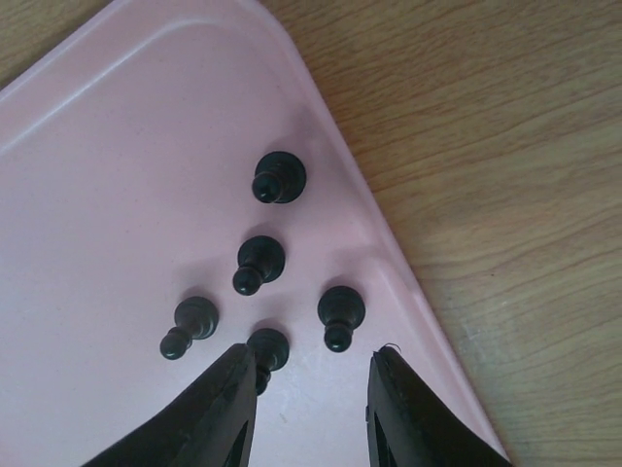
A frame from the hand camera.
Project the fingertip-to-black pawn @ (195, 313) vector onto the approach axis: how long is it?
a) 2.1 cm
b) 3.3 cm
b
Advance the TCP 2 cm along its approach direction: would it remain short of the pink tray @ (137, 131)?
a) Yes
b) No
a
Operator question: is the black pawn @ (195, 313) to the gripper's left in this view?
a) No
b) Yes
b
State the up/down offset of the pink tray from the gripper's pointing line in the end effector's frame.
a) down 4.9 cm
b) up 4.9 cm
b
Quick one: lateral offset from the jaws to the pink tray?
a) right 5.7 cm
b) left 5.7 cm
b
